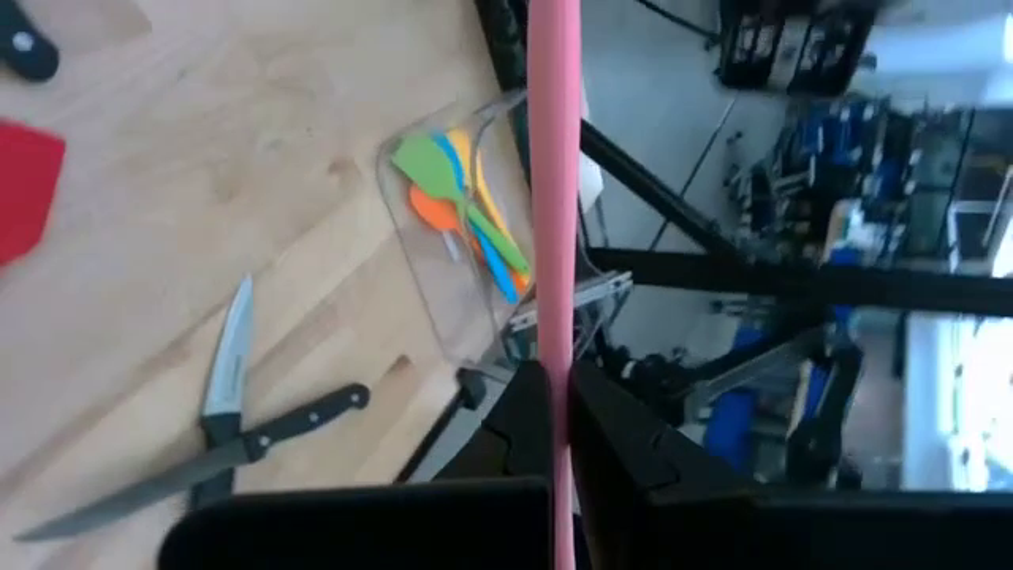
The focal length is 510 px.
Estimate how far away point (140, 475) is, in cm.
28.7
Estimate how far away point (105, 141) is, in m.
0.255
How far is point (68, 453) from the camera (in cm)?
25.9
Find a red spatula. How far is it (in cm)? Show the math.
Location: (29, 148)
Endpoints: (32, 129), (32, 247)
Apparent size = 247 - 129 = 118 px
Physical size ~ 5.4 cm
Depth = focal length * physical size / apparent size = 510 * 5.4 / 118 = 23.3 cm
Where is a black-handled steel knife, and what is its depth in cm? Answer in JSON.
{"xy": [244, 450], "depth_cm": 32.3}
